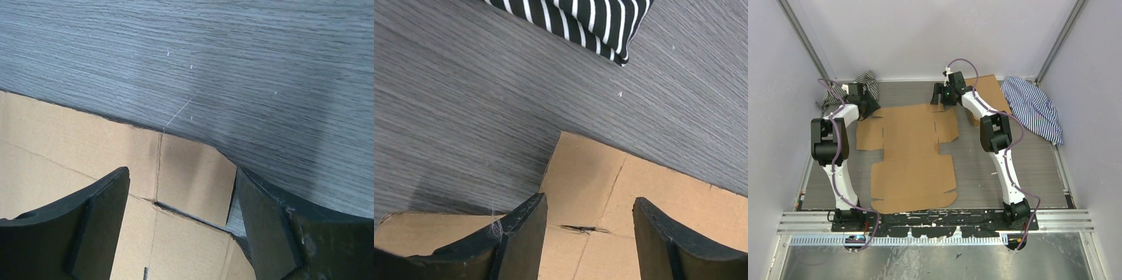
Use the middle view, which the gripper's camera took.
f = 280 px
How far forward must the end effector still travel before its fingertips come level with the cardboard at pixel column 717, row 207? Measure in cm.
4.5 cm
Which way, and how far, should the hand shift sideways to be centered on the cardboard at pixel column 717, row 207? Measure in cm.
11.5 cm right
